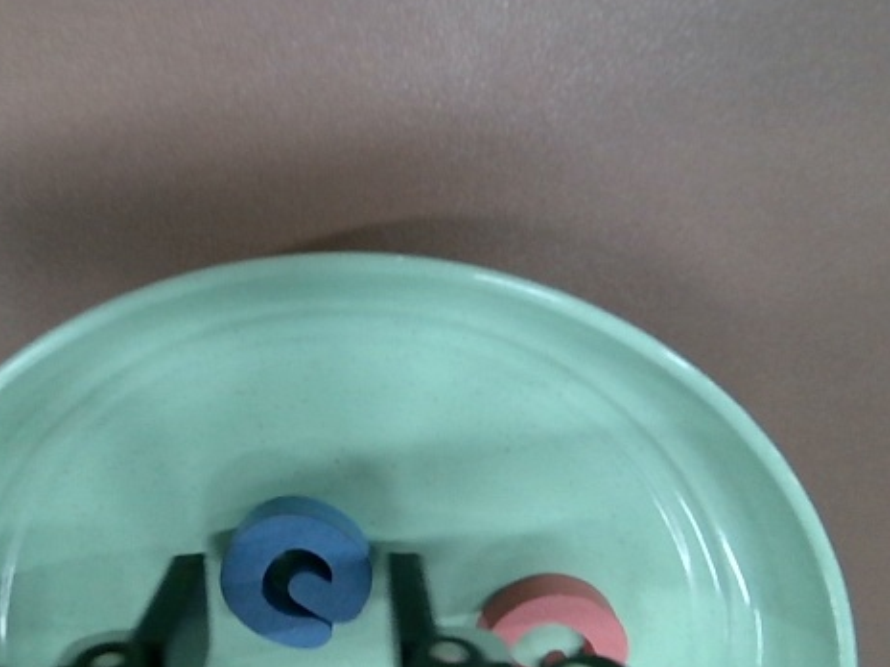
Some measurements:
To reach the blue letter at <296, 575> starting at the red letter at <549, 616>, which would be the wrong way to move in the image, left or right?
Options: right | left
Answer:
right
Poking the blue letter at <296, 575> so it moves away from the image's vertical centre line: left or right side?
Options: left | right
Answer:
right
